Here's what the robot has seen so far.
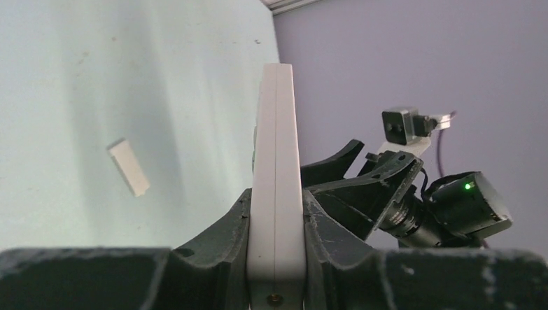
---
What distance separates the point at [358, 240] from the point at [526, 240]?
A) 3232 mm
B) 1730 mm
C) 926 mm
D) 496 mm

C)

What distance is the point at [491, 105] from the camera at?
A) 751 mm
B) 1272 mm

A)

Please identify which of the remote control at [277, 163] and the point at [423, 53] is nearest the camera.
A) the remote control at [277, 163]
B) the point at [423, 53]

A)

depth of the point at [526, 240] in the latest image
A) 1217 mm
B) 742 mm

B)

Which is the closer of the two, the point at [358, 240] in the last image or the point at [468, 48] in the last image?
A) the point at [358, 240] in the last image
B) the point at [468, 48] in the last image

A)

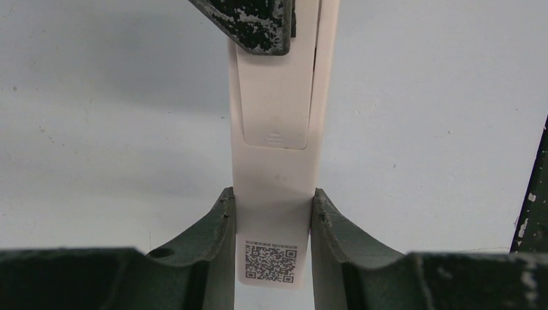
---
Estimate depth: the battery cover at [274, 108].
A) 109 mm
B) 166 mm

A)

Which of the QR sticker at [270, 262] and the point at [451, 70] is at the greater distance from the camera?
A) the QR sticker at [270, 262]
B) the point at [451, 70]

B)

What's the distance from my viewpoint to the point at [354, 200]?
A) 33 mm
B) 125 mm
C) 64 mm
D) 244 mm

D)

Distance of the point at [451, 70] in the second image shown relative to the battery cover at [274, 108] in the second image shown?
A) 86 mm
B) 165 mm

B)

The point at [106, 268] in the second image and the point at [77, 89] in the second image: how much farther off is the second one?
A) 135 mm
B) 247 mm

B)

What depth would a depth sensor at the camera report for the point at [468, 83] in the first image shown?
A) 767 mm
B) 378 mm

A)

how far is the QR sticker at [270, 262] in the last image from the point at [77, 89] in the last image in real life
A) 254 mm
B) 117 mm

A)

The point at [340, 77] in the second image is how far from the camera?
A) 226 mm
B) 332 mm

A)

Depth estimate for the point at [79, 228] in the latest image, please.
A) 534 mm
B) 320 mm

B)

